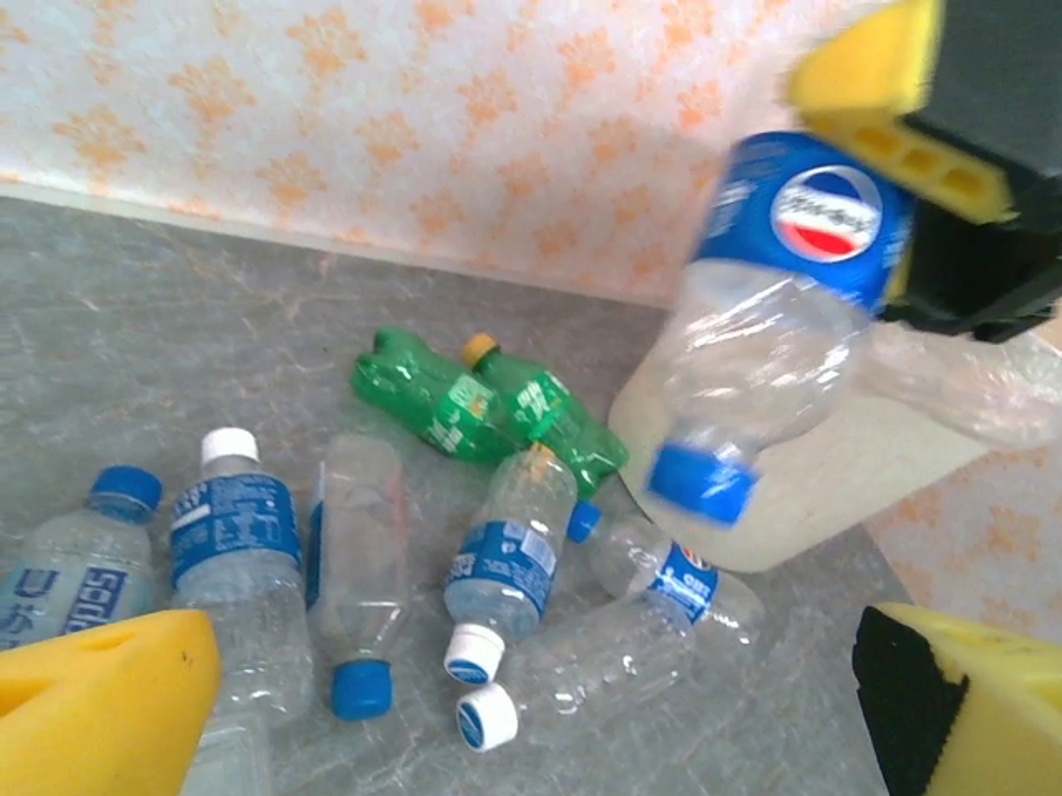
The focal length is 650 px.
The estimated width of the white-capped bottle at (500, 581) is 6.0 cm.
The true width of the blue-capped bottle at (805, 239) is 5.2 cm.
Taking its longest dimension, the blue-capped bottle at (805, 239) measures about 10.8 cm.
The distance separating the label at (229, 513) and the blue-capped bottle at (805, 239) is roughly 29.2 cm.
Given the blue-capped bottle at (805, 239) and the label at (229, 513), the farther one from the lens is the label.
